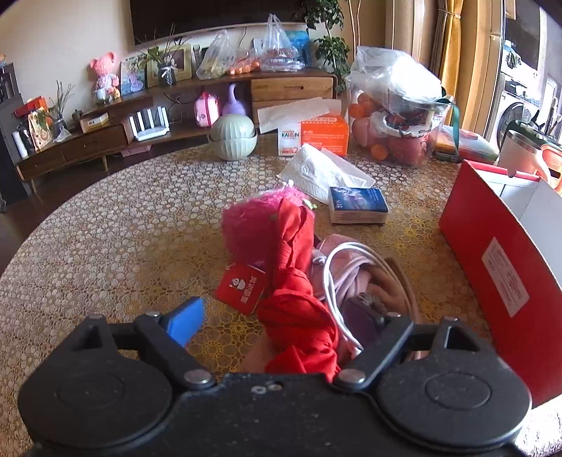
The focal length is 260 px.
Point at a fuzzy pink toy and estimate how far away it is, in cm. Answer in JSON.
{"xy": [248, 223], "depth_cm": 23.0}
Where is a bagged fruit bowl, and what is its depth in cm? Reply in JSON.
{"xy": [399, 107], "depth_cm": 36.9}
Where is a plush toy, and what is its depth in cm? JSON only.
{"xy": [104, 65], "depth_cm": 121.1}
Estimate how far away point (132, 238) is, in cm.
32.8
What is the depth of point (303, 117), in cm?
42.4
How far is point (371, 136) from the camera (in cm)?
44.0
